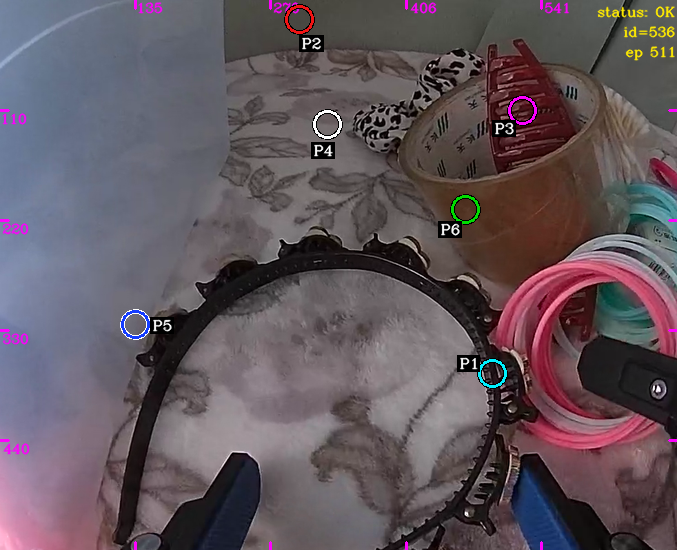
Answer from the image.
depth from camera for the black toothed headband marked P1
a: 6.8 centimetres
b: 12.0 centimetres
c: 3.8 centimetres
b: 12.0 centimetres
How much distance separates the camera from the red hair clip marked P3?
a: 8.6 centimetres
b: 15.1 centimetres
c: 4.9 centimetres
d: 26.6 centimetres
b: 15.1 centimetres
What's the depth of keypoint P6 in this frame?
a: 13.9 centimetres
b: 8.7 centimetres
a: 13.9 centimetres
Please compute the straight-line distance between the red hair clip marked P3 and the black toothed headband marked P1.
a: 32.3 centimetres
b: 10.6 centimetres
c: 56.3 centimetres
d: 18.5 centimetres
b: 10.6 centimetres
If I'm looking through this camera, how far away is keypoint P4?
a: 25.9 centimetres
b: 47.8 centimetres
a: 25.9 centimetres
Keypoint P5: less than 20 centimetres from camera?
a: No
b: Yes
b: Yes
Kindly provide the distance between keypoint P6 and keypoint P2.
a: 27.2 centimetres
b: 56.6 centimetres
a: 27.2 centimetres
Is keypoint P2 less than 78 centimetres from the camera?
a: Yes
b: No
a: Yes
